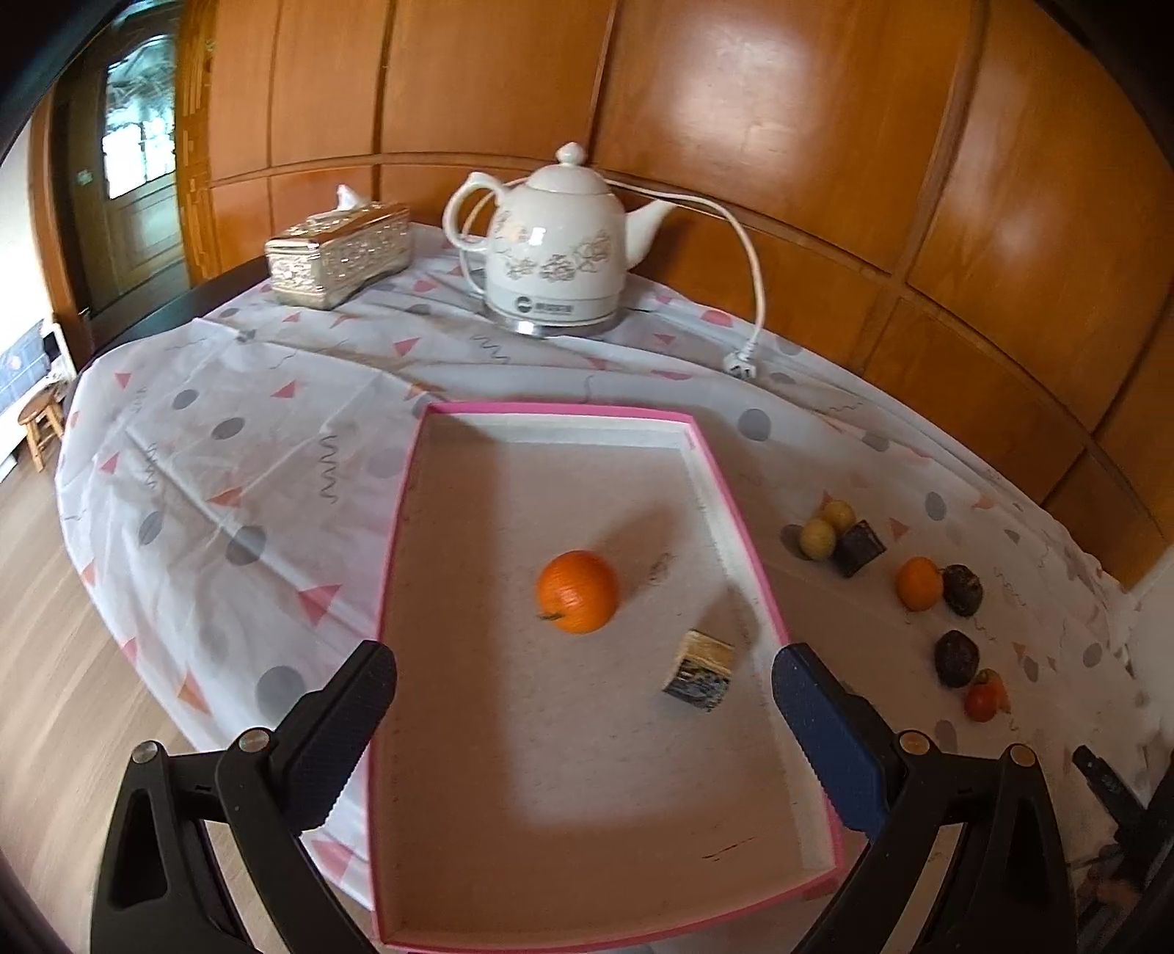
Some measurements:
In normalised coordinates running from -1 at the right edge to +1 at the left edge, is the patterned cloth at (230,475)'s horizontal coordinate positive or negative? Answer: positive
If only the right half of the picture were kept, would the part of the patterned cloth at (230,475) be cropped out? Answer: yes
